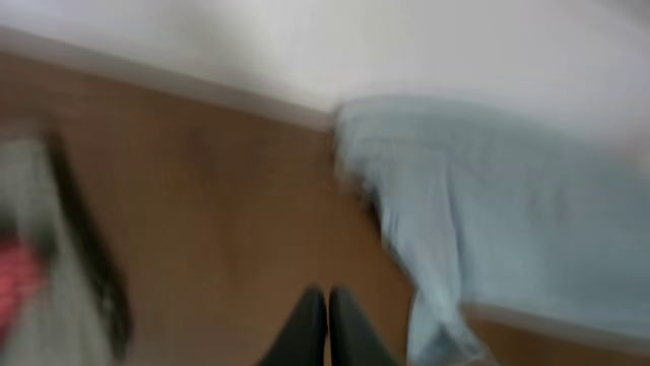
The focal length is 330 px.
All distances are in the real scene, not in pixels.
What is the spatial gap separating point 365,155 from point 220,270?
30.0 centimetres

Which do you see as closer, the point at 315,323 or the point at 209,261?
the point at 315,323

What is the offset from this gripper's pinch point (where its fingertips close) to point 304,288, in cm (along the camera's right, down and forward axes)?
(-3.3, 11.6, 37.9)

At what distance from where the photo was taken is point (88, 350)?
1.026 ft

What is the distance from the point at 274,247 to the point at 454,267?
0.319 metres

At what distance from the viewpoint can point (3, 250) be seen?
0.282 meters

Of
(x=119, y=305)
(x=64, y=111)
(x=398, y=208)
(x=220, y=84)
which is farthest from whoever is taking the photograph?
(x=398, y=208)

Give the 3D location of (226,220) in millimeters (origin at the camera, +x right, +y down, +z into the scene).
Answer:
(-141, 51, 460)

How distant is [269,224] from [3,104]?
13.99 inches

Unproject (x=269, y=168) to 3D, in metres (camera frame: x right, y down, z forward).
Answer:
(-0.089, -0.024, 0.505)

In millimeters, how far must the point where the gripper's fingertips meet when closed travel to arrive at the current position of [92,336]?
335

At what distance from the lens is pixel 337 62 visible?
1.638 feet

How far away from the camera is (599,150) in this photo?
755 millimetres

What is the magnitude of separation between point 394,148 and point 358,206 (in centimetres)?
13.9

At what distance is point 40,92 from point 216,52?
22.8 cm

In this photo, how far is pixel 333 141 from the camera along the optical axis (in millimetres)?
562

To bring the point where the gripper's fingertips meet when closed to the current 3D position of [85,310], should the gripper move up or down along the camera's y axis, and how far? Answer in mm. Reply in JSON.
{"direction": "down", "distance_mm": 89}

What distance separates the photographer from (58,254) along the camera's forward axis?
0.320 meters

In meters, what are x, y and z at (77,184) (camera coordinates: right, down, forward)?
(-0.309, 0.001, 0.403)

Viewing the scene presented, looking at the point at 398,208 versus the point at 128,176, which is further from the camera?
the point at 398,208

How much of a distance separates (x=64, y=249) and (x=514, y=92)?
0.660 m

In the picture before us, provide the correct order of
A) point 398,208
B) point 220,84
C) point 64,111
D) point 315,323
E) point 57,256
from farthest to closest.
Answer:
point 398,208, point 220,84, point 64,111, point 57,256, point 315,323

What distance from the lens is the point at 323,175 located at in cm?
53.8

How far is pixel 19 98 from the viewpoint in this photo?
404 millimetres

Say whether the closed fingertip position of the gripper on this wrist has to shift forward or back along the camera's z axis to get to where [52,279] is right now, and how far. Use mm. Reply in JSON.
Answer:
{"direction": "forward", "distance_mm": 217}

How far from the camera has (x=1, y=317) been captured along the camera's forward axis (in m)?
0.277
